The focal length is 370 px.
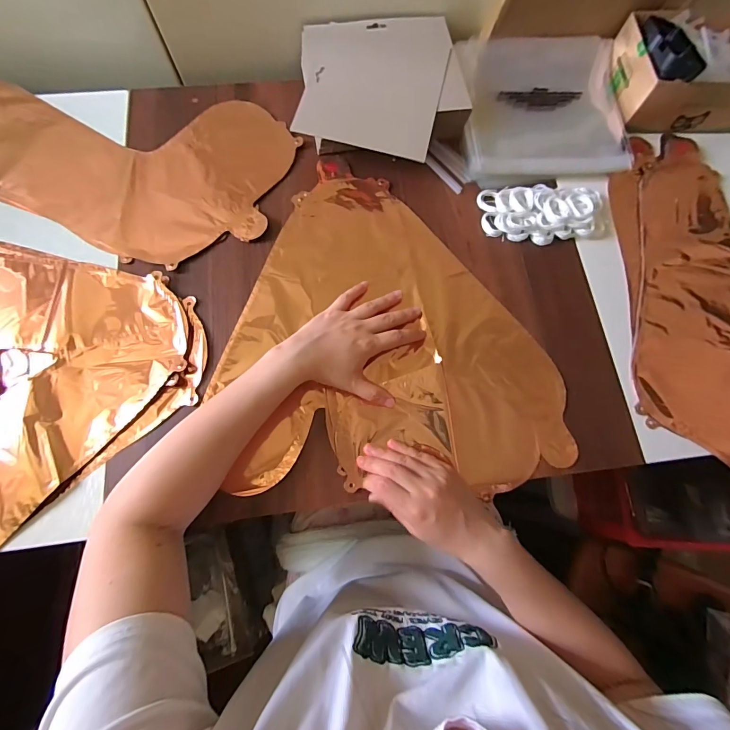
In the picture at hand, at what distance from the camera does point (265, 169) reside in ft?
1.544

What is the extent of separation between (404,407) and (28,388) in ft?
1.304

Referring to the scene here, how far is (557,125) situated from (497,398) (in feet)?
1.301

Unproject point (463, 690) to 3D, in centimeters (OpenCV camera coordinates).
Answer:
(6.8, 22.7, 25.5)

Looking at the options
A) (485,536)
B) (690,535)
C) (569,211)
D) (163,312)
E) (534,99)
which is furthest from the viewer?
(690,535)

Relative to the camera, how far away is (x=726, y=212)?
48.4 cm

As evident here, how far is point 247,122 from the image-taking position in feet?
1.627

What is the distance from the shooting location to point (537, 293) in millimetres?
439

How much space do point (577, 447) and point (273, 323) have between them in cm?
36.0

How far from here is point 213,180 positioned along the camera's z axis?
46.0cm

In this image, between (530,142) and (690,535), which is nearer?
(530,142)

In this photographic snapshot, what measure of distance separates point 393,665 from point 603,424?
315 millimetres

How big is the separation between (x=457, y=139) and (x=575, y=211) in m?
0.179

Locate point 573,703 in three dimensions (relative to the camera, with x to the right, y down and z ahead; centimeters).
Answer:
(14.0, 22.8, 24.7)

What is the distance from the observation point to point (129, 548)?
11.32 inches

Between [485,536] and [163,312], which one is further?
[163,312]

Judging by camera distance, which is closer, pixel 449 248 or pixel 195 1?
pixel 449 248

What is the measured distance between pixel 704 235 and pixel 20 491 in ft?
2.724

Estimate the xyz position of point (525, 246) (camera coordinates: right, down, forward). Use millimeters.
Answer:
(201, -148, 458)

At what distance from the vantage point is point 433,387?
15.74 inches

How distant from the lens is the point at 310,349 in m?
0.365

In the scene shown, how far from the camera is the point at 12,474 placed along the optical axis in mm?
357

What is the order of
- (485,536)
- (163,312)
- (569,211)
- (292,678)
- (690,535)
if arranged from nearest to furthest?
(292,678) → (485,536) → (163,312) → (569,211) → (690,535)
